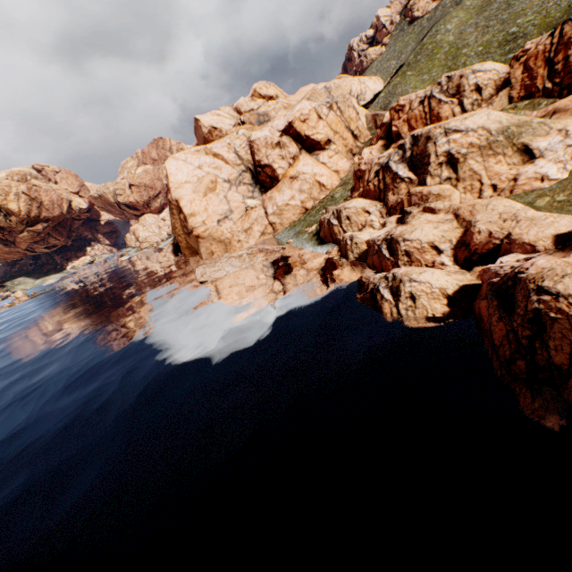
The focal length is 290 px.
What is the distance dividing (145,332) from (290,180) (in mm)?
38960

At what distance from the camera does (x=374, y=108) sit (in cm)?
7162

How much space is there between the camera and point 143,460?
13883 millimetres

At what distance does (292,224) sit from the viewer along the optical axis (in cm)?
4994

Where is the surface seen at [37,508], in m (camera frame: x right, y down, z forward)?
(-11.54, 10.37, 13.30)

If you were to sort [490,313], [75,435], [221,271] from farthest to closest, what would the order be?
[221,271] → [75,435] → [490,313]

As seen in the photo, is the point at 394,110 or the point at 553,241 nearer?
the point at 553,241

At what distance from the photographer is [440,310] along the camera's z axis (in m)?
16.6

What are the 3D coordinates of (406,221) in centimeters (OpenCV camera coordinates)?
(1053, -568, 2506)

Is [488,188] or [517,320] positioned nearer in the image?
[517,320]

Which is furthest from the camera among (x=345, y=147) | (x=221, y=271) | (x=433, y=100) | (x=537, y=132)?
(x=345, y=147)

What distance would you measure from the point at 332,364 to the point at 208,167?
54.4 m

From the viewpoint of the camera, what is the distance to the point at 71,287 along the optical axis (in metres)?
77.3

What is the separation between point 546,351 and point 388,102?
75.9m

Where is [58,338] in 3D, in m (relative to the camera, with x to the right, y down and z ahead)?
(-29.80, 6.85, 37.47)

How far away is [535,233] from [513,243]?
105 cm

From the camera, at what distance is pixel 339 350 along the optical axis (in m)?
16.7

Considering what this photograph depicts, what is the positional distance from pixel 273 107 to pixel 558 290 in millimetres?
73130

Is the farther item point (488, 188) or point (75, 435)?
point (488, 188)

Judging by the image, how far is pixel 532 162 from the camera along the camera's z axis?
2250cm

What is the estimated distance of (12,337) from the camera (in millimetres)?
46250

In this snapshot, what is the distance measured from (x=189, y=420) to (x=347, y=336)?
401 inches

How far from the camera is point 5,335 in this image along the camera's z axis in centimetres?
4891
